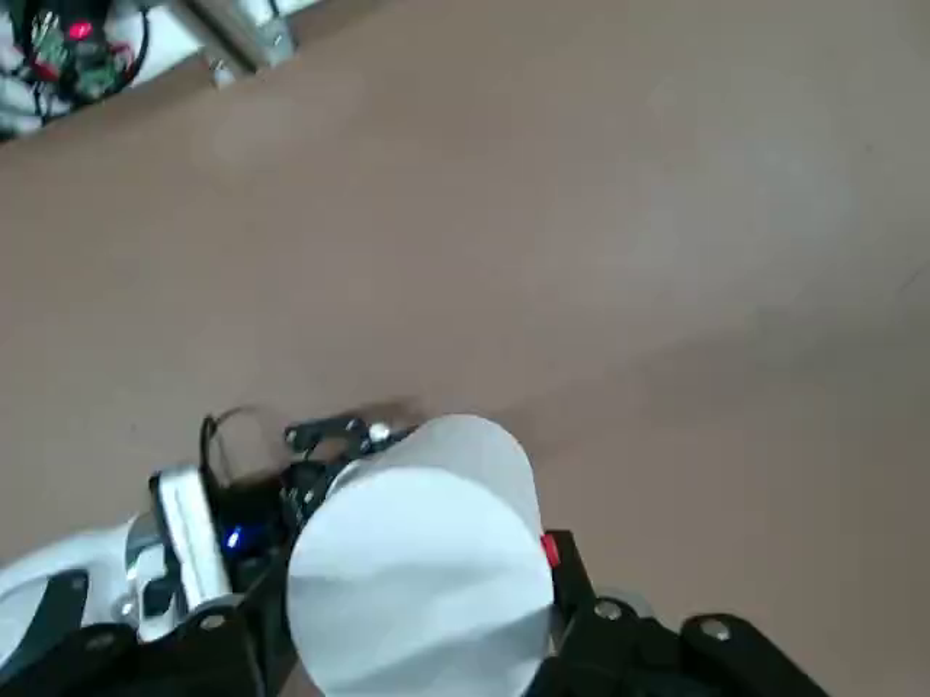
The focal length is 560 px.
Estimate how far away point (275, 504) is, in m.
0.422
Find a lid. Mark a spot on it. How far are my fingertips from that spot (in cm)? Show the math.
Where the fingertips would meet: pixel (436, 548), depth: about 15.6 cm
Lid: pixel (420, 559), depth: about 11.7 cm
Ahead = object depth - fingertip depth = 11.7 - 15.6 = -3.9 cm
Right of the fingertips: about -0.1 cm
Down from the fingertips: about -1.1 cm
Total distance = sqrt(ahead^2 + right^2 + down^2) = sqrt((-3.9)^2 + (-0.1)^2 + (-1.1)^2) = 4.1 cm
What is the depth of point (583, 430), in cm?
48.5
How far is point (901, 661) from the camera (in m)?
0.465
